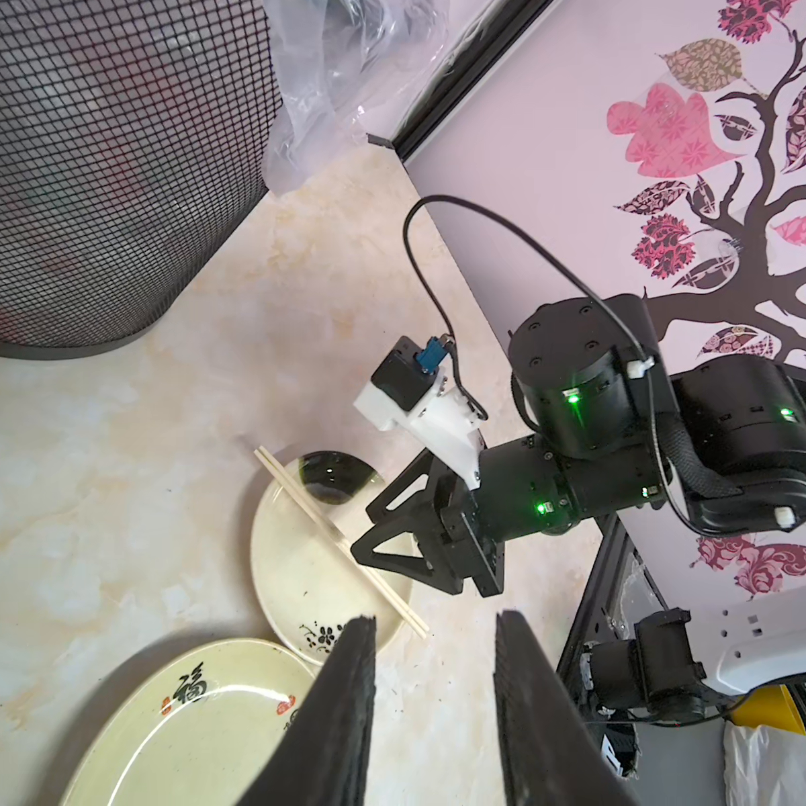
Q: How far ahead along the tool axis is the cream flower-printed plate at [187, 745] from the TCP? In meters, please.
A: 0.075 m
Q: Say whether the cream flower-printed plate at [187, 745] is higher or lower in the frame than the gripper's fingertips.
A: lower
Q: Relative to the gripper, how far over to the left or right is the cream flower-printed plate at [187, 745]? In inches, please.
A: 5.3 in to the left
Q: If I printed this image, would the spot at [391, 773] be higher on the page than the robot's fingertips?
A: no
